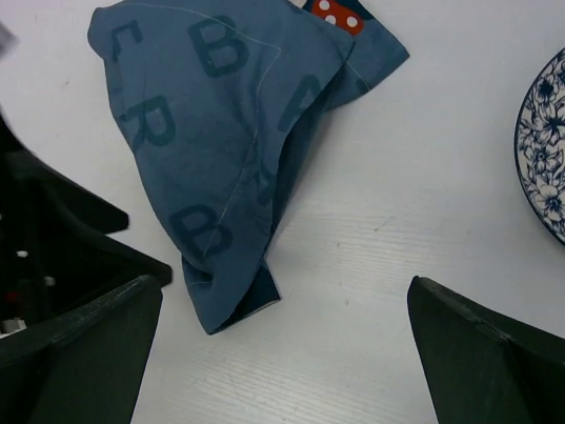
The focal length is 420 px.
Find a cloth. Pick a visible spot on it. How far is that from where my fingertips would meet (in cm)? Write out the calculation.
Where the fingertips would meet: pixel (281, 284), depth: about 14.9 cm
Cloth: pixel (225, 75), depth: about 37.5 cm
Forward = object depth - fingertip depth = 37.5 - 14.9 = 22.6 cm
Right of the fingertips: about -5.1 cm
Down from the fingertips: about -15.8 cm
Straight-line distance = sqrt(forward^2 + right^2 + down^2) = sqrt(22.6^2 + (-5.1)^2 + (-15.8)^2) = 28.0 cm
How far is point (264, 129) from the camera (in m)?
0.361
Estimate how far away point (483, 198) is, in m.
0.337
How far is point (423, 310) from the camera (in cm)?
13.2
